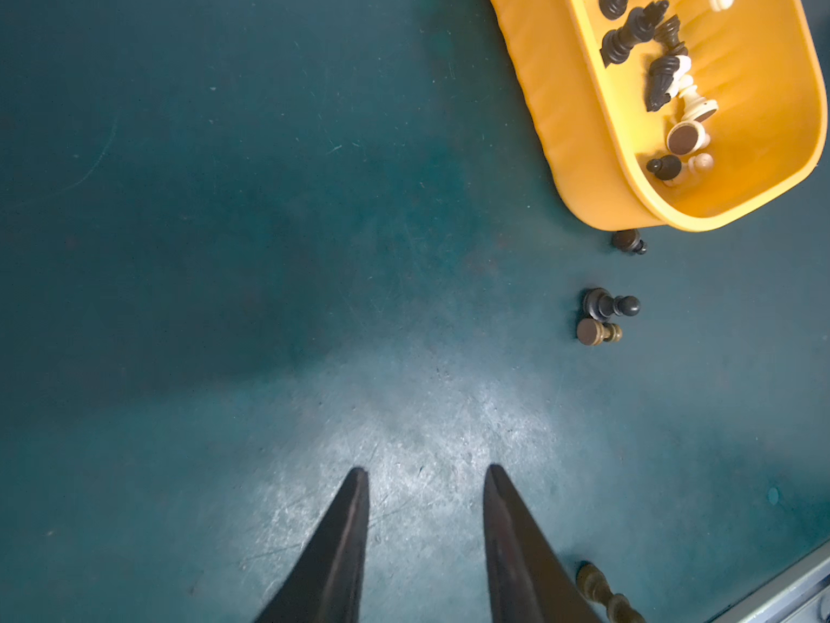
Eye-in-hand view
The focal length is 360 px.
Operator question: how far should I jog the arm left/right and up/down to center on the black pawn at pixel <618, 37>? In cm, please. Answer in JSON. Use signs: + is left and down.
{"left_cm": -10.4, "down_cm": -11.3}
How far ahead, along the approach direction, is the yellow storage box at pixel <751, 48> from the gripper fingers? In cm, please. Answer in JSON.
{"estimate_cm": 20.6}
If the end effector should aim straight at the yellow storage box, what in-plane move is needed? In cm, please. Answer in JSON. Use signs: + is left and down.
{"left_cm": -20.7, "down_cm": -11.2}
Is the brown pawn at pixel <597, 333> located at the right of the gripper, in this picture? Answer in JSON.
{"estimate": true}
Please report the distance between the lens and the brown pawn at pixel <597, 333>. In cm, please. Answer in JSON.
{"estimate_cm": 21.5}
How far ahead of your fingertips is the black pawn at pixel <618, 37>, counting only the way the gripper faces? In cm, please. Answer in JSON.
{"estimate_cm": 16.8}
